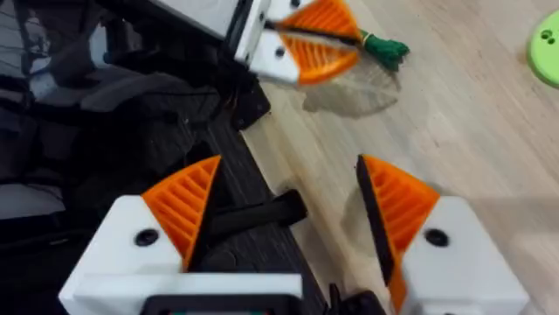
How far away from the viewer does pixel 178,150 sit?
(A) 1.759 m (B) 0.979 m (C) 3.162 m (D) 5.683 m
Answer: A
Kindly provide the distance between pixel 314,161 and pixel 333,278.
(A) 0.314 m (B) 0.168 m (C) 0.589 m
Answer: B
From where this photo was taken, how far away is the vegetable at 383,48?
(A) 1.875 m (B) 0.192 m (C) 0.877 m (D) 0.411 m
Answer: D
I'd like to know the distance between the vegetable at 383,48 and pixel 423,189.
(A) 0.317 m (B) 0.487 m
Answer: A
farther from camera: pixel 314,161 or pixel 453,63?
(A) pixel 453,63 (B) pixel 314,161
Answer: B
